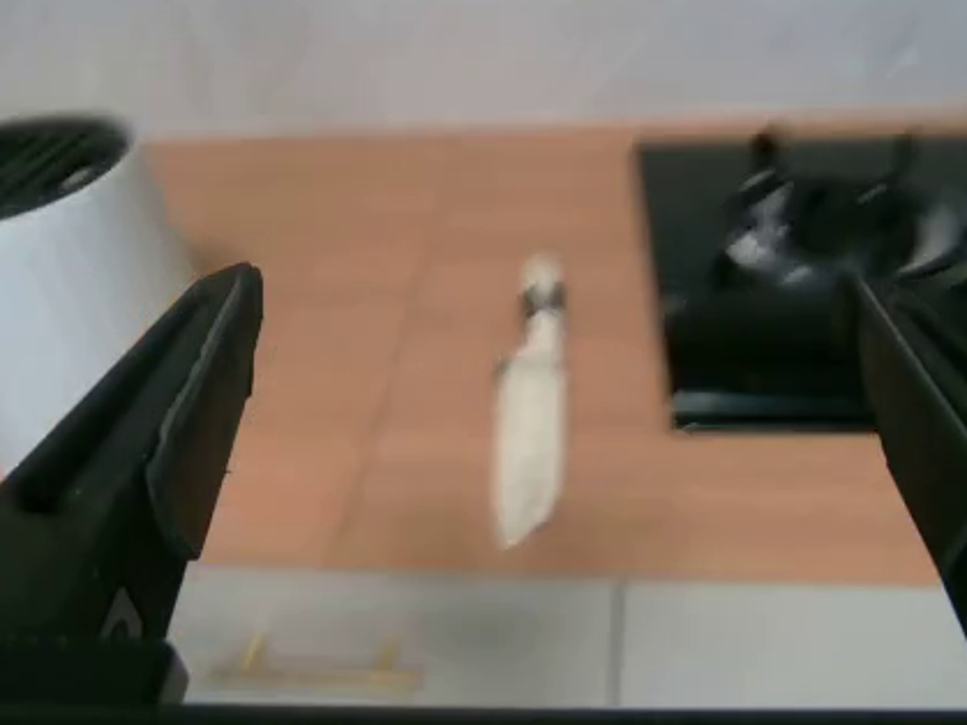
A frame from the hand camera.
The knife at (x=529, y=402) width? 0.047 metres wide.
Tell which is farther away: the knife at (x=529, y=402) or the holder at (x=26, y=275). The farther one is the knife.
